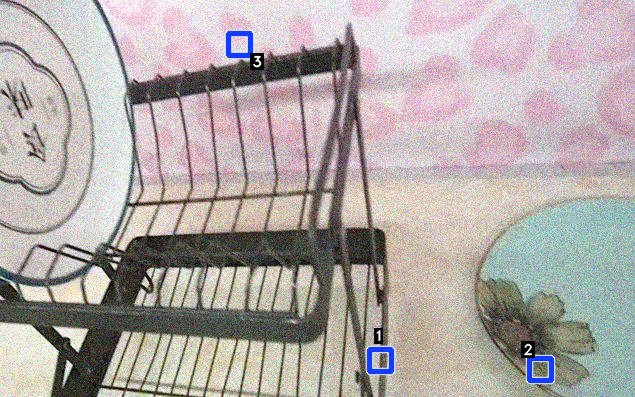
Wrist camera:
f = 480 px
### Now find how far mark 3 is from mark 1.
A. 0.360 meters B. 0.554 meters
A

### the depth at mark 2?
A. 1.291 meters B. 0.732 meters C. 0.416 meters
C

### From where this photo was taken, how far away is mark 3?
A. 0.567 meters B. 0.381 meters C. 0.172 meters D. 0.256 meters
A

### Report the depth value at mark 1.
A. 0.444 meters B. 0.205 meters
A

